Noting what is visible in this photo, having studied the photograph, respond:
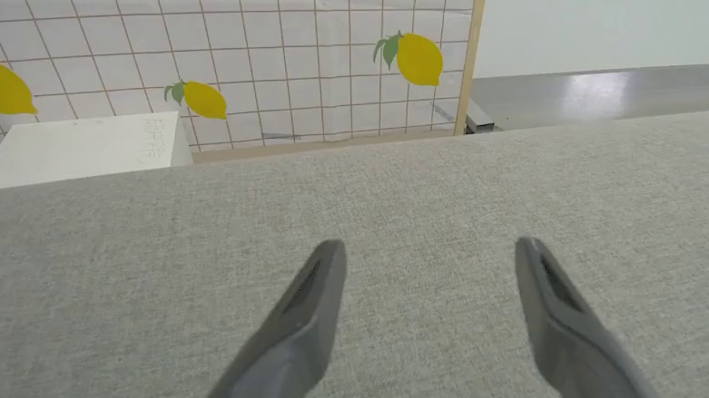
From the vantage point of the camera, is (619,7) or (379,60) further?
(619,7)

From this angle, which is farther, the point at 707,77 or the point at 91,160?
the point at 707,77

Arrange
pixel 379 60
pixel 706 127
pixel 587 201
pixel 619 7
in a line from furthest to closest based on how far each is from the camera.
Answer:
1. pixel 619 7
2. pixel 379 60
3. pixel 706 127
4. pixel 587 201

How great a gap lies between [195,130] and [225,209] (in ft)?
1.859

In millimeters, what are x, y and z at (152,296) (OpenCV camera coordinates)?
(-70, 34, 162)

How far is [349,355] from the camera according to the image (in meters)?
0.138

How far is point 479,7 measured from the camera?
690 millimetres

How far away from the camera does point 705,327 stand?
0.459ft

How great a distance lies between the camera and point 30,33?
60.3 centimetres

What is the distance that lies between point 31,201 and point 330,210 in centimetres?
13.4

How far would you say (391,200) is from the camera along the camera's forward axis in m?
0.206

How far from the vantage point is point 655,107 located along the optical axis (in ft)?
3.305

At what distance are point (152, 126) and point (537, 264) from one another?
666mm

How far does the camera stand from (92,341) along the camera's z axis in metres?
0.147

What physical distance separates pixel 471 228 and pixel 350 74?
22.65 inches

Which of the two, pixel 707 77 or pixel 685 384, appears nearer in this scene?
pixel 685 384

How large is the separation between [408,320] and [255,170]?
0.121 metres

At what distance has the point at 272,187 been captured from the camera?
0.717 feet

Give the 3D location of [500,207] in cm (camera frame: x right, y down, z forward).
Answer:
(6.7, 0.3, 20.0)

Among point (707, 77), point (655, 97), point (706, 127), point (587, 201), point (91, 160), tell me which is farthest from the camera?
point (707, 77)

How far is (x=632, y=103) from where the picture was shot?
3.327 ft

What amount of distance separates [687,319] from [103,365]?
193 millimetres

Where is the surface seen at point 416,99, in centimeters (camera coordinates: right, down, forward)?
(10.6, -17.3, 76.9)
